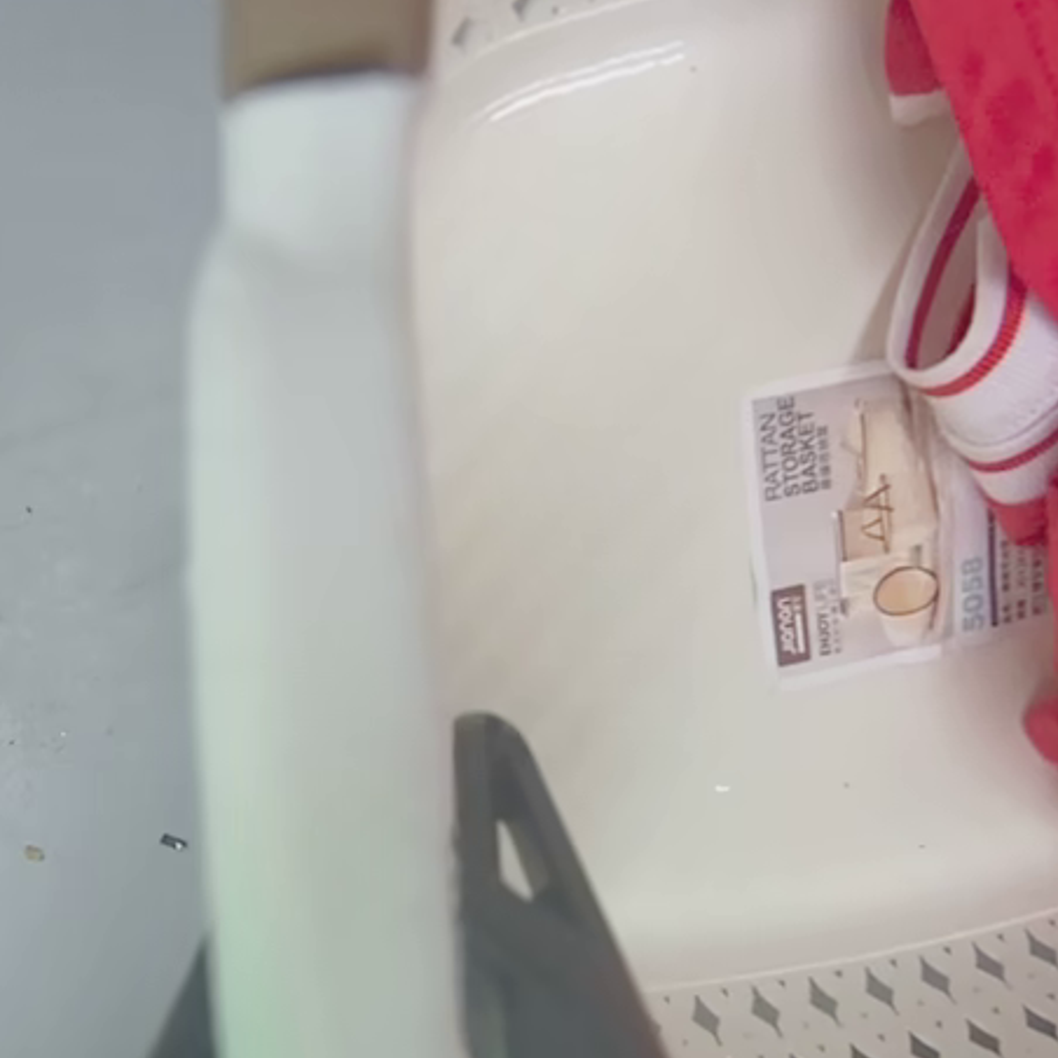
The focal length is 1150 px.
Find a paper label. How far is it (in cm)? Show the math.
Location: (897, 576)
Edge pixels: (859, 369), (914, 661)
Apparent span = √((914 − 859)² + (661 − 369)²) = 297 px
Actual span ≈ 6.3 cm
Distance from the camera = focal length × actual span / apparent span = 1150 × 6.3 / 297 = 24.4 cm
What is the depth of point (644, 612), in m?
0.241
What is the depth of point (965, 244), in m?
0.204
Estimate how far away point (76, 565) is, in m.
0.448
